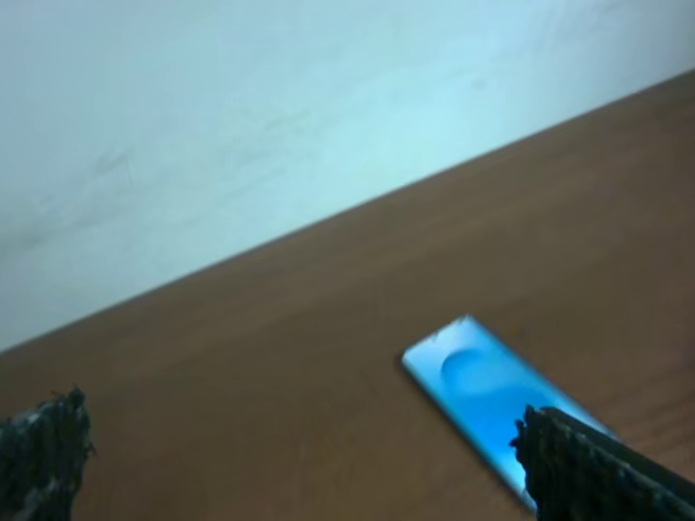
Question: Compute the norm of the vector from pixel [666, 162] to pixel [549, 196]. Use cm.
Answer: around 13.7 cm

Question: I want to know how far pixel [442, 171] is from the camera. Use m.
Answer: around 0.663 m

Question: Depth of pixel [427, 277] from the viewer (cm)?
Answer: around 50.2 cm

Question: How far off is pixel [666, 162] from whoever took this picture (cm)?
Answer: around 56.7 cm

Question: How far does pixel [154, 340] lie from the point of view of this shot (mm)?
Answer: around 517 mm

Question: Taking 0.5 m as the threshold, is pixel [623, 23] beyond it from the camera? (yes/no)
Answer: yes

